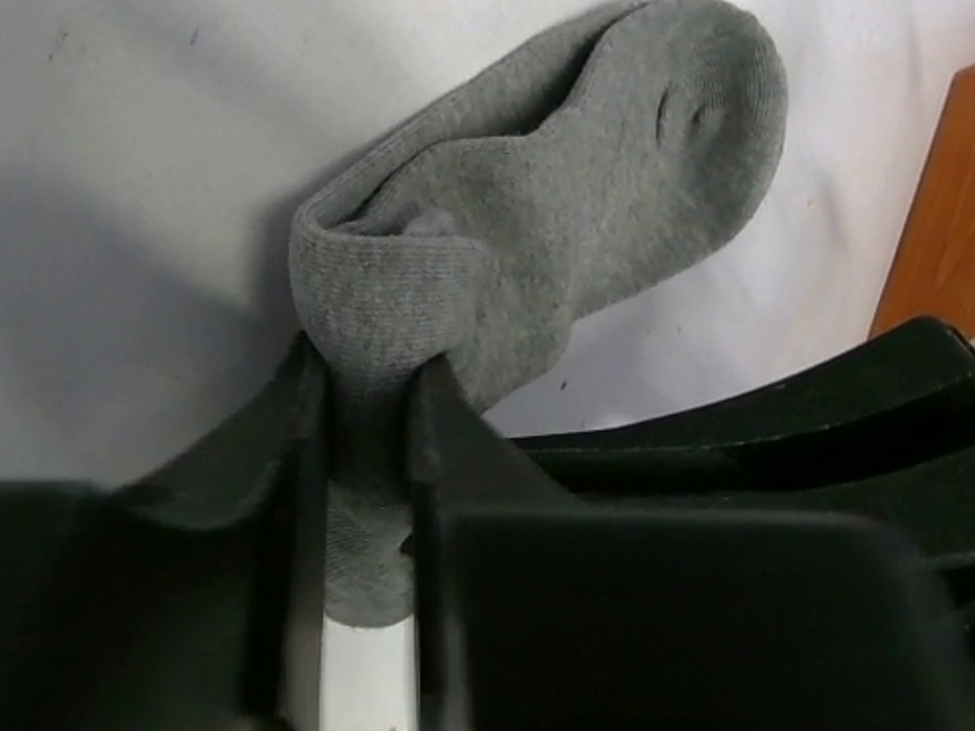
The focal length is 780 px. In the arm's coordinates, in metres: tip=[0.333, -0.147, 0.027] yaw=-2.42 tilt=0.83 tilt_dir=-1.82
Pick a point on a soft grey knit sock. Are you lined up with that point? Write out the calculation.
Soft grey knit sock: at (607, 155)
Where the gripper would land if lowered straight down: (320, 315)
Error right in the picture: about 0.074 m
Error up in the picture: about 0.023 m
Picture right, in the arm's axes = (cos(yaw), sin(yaw)) = (cos(-2.42), sin(-2.42)) = (-0.751, -0.661)
Picture up, in the arm's axes = (-sin(yaw), cos(yaw)) = (0.661, -0.751)
Move = error right * picture right + error up * picture up = 0.074 * (-0.751, -0.661) + 0.023 * (0.661, -0.751) = (-0.040, -0.066) m
New position = tip + move = (0.333, -0.147) + (-0.040, -0.066) = (0.293, -0.213) m
Distance to move = sqrt((-0.040)^2 + (-0.066)^2) = 0.077 m
Lined up (within 0.02 m)? 0.077 >= 0.02, so no
